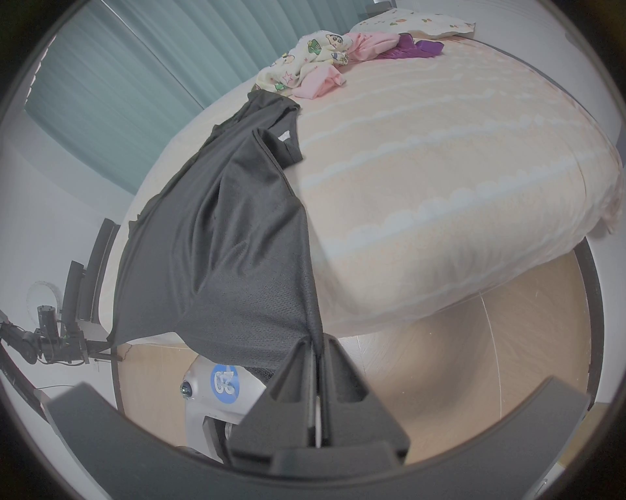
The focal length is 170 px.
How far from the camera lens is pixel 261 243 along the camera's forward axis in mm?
143

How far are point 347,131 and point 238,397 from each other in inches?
18.99

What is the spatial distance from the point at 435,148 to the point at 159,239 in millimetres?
437

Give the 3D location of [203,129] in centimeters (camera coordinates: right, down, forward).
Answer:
(-40.0, -44.4, 47.1)

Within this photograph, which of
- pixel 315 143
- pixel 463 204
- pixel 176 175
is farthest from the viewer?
pixel 176 175

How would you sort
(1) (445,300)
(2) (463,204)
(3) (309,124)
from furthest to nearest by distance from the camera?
(3) (309,124), (1) (445,300), (2) (463,204)

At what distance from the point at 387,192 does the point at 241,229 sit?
0.139 m

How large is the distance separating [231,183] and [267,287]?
0.130 m

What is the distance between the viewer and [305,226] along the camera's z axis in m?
0.136

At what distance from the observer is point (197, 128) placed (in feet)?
1.868

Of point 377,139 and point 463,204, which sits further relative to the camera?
point 377,139

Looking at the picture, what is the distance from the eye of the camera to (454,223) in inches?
4.04

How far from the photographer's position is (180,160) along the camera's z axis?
1.366 ft

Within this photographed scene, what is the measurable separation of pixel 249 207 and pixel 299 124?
16.0 centimetres

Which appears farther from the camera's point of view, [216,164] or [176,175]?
[176,175]

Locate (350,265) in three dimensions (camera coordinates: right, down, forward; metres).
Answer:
(0.028, 0.011, 0.122)

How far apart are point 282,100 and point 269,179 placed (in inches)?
9.24

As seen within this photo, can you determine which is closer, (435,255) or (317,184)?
(435,255)

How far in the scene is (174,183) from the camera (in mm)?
339

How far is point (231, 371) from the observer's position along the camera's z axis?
0.291m

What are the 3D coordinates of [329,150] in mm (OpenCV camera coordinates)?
(18, -108, 168)

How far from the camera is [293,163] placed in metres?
0.180

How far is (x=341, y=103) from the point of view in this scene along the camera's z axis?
0.207 metres
